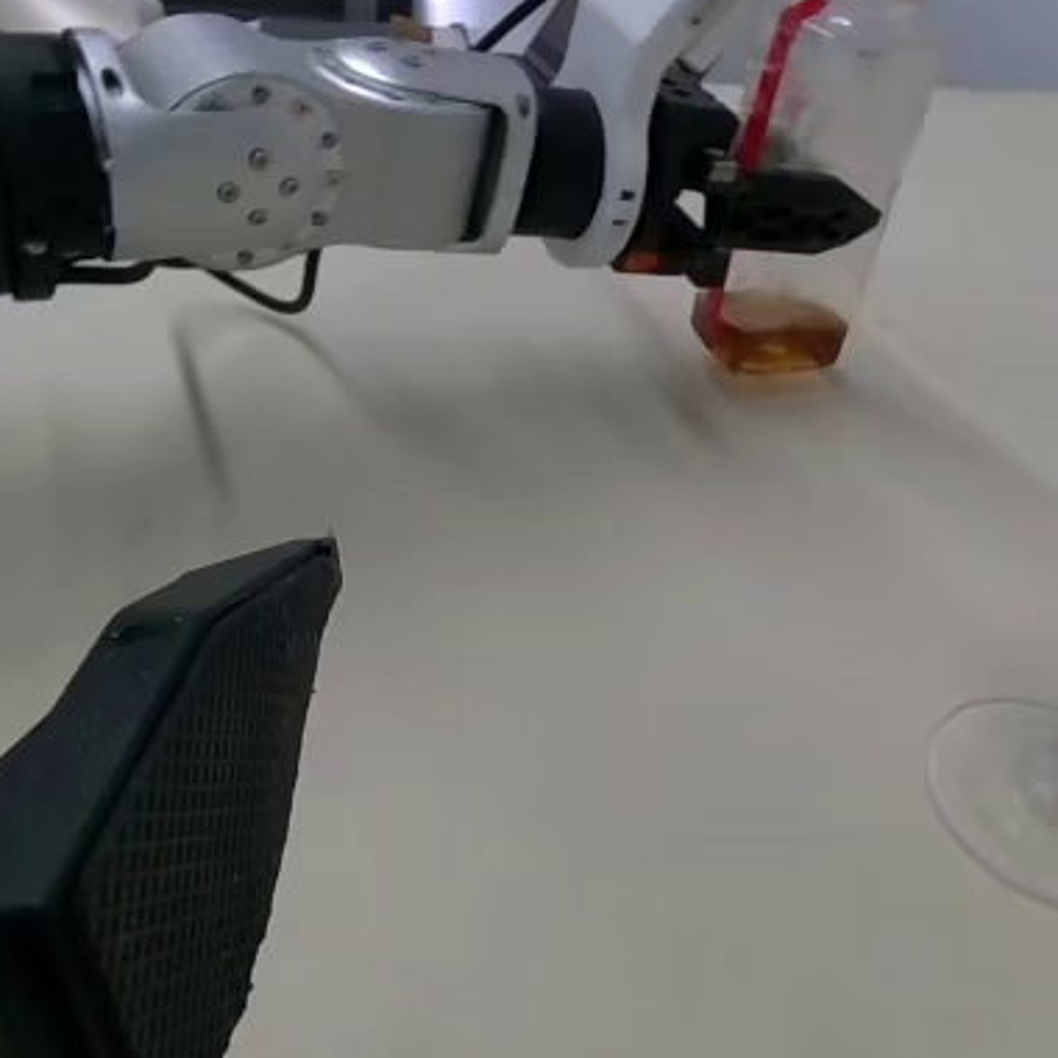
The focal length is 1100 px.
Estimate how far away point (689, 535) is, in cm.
35.3
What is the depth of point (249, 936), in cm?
8.0
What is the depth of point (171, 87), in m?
0.283
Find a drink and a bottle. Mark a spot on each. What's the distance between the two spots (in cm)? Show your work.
Drink: pixel (758, 332), depth: about 43.1 cm
Bottle: pixel (845, 82), depth: about 36.2 cm
Gap across the image: about 7.7 cm
Depth gap = 43.1 - 36.2 = 6.9 cm
Distance = sqrt(gap across the image^2 + depth gap^2) = sqrt(7.7^2 + 6.9^2) = 10.3 cm
